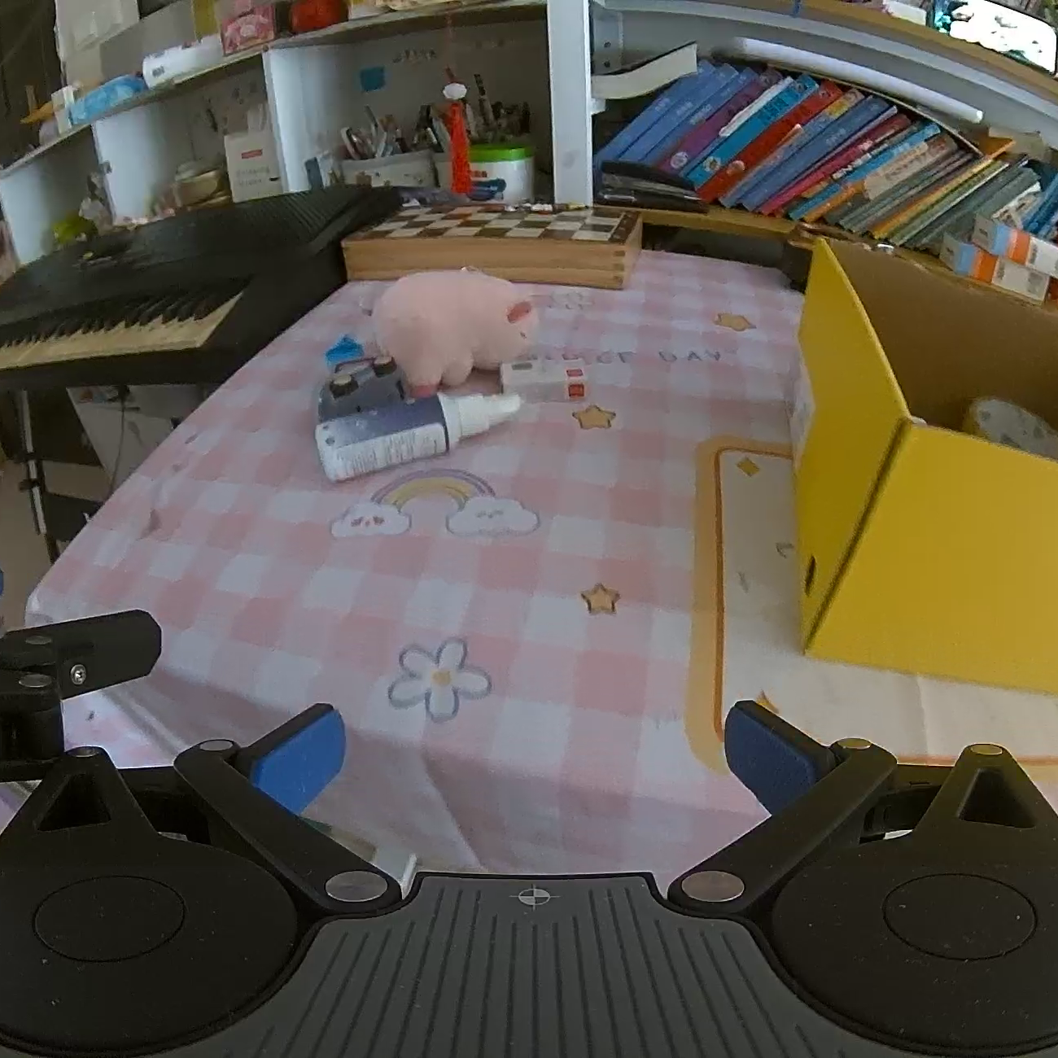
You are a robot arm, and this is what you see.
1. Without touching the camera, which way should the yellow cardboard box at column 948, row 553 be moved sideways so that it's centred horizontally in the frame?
left
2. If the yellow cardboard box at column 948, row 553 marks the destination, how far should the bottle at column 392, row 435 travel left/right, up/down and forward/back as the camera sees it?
8.6 in right; 2.5 in down; 5.2 in back
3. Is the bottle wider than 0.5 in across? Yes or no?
yes
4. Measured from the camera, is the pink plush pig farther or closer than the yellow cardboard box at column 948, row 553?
farther
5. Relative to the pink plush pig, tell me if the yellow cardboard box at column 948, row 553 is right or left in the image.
right
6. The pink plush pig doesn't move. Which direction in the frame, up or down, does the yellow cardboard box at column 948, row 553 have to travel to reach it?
up
